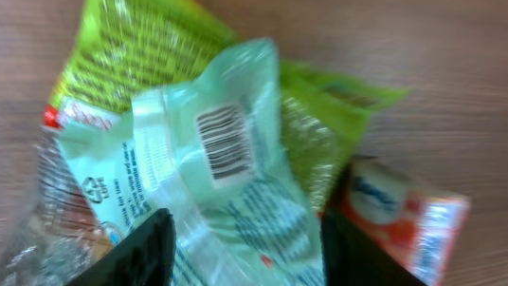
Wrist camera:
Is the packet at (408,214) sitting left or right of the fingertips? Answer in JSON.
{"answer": "right"}

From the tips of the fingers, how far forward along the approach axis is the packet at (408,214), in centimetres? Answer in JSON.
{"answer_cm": 3.3}

